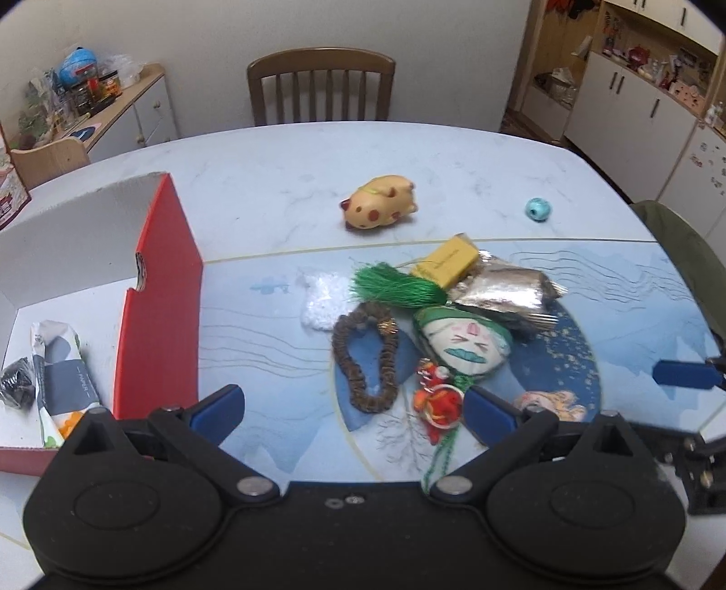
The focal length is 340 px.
In this image, the depth of the silver foil packet at (504, 295) is roughly 254 millimetres.
The z-distance from the camera to the low cabinet at (114, 109) is 554 millimetres.
Along the camera's viewing axis, the yellow spotted pig at (379, 209) is 311 millimetres out.
Out of the red charm at (438, 402) and the yellow box at (447, 263), closest to the camera is the red charm.
Measured in 3D, the distance from the yellow box at (447, 263) to the green tassel at (393, 288) is 54 millimetres.
The depth gap between the green tassel at (393, 288) and the farther wooden chair at (321, 60) is 537 millimetres.
Measured in 3D, the distance from the red charm at (438, 402) to the red box at (159, 291) is 194 millimetres.
